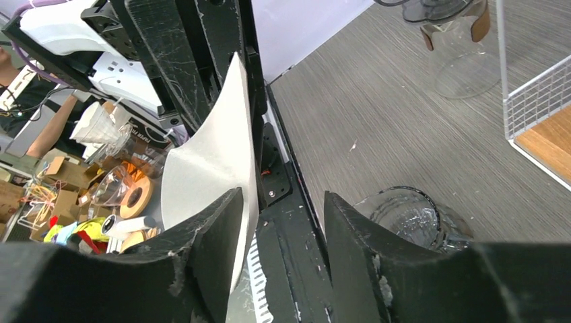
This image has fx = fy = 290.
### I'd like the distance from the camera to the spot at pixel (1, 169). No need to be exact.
3.78 meters.

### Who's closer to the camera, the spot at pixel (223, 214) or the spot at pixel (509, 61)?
The spot at pixel (223, 214).

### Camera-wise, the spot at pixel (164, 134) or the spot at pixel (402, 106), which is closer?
The spot at pixel (402, 106).

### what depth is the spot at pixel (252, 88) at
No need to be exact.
0.19 meters.

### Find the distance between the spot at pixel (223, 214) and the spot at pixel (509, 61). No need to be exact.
0.45 meters.

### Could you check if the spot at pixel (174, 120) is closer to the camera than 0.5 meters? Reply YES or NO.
YES.

